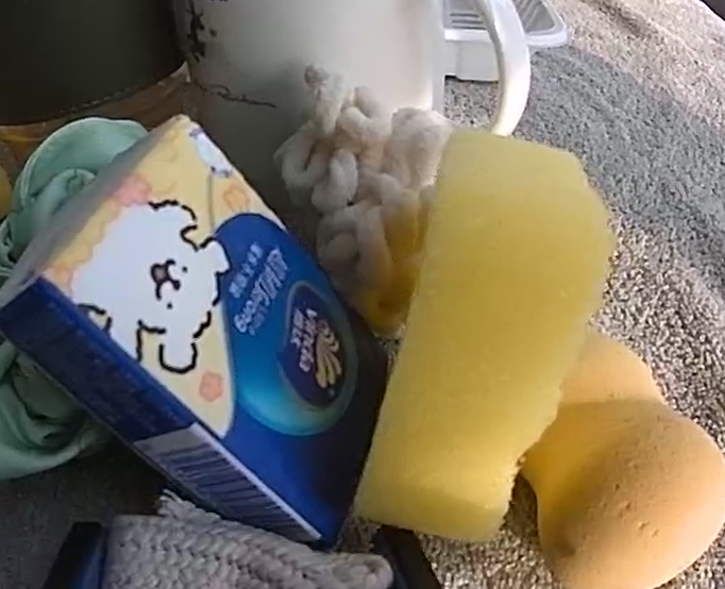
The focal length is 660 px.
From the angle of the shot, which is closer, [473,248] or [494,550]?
[473,248]

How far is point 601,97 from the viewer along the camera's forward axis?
0.976ft

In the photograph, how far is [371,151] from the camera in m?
0.149

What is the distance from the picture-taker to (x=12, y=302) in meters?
0.089

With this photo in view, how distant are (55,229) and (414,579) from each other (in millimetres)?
84

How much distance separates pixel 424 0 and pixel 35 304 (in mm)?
149

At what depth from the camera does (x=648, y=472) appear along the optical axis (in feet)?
0.338

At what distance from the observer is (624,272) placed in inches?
7.75

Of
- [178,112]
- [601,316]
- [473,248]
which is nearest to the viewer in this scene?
[473,248]

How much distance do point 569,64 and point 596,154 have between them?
103 mm

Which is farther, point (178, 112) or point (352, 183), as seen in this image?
point (178, 112)

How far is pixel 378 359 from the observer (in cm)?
14.4

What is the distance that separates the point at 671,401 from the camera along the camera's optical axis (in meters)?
0.160

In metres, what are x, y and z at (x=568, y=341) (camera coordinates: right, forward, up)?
(0.028, 0.087, -0.006)

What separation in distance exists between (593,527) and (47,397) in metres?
0.108

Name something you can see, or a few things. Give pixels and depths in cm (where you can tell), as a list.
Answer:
- yellow-topped tissue pack (196, 329): 10.3 cm
- orange sponge ball (631, 488): 10.2 cm
- green scrunchie (4, 371): 12.3 cm
- cream knotted rope (360, 180)

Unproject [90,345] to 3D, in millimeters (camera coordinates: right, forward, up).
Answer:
(-40, 91, -7)

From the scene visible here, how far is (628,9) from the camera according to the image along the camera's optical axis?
404 mm
